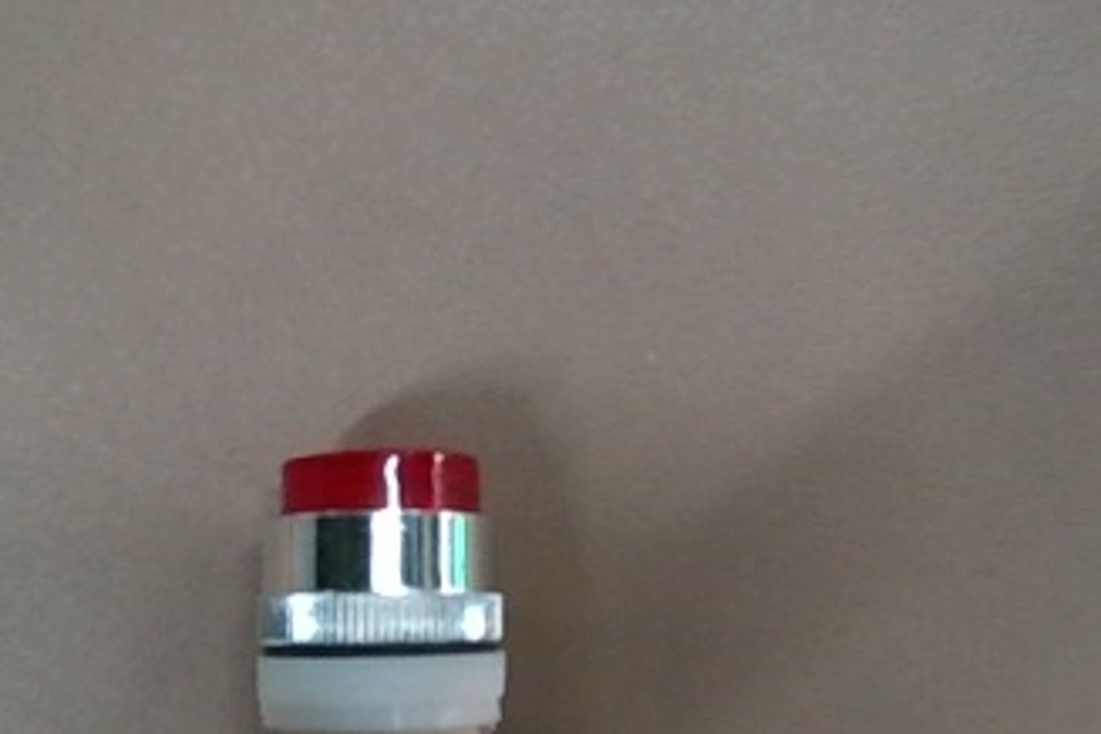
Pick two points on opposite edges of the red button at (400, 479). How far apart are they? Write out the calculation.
Real span ≈ 2.1 cm
Endpoints: (283, 482), (479, 478)
Span in pixels = √((479 − 283)² + (482 − 478)²) = 196 px
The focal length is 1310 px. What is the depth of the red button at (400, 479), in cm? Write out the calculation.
Distance from the camera = focal length × real span ÷ span in pixels = 1310 × 2.1 ÷ 196 = 14.0 cm
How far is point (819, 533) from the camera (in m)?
0.161
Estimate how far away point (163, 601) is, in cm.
16.4
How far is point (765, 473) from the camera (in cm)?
16.0
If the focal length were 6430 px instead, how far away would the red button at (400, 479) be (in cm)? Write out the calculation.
Distance from the camera = focal length × real span ÷ span in pixels = 6430 × 2.1 ÷ 196 = 68.9 cm
